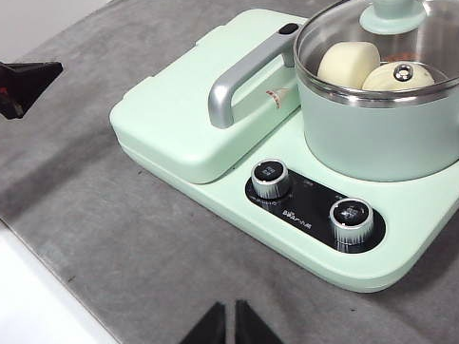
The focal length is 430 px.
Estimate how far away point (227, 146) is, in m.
0.408
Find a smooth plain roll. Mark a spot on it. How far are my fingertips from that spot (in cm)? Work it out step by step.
Where the fingertips would meet: at (231, 316), depth ~ 12.3 cm
Smooth plain roll: at (348, 62), depth ~ 37.4 cm
Ahead = object depth - fingertip depth = 37.4 - 12.3 = 25.1 cm
Right of the fingertips ~ 10.4 cm
Down from the fingertips ~ -16.1 cm
Total distance = sqrt(ahead**2 + right**2 + down**2) = sqrt(25.1**2 + 10.4**2 + (-16.1)**2) = 31.6 cm
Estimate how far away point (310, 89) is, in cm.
35.0
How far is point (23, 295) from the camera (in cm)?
44.9
